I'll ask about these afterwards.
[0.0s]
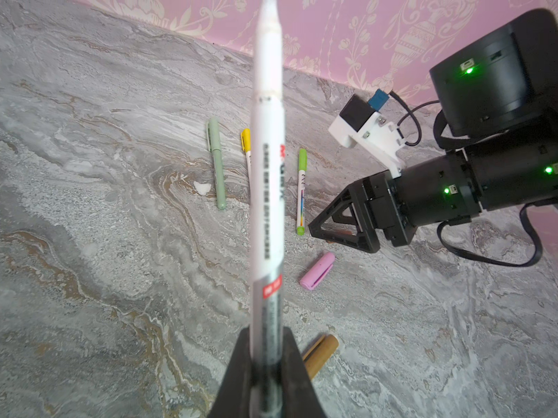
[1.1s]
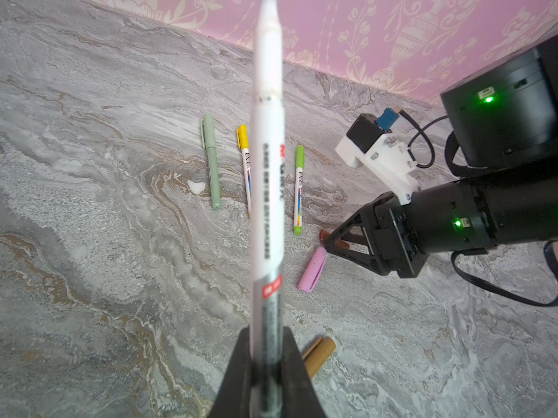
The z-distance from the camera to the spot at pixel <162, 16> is 42 centimeters.
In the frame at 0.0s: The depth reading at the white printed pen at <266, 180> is 7 centimeters.
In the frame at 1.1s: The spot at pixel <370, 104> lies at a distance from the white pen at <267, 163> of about 56 centimeters.
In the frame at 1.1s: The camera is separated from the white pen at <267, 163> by 7 centimeters.
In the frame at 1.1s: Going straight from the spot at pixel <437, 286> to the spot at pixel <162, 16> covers 63 centimeters.
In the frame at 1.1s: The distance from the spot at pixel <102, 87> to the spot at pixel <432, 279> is 52 centimeters.
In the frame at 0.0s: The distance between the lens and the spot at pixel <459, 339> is 33 centimeters.
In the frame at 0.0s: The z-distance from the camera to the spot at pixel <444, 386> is 29 centimeters.
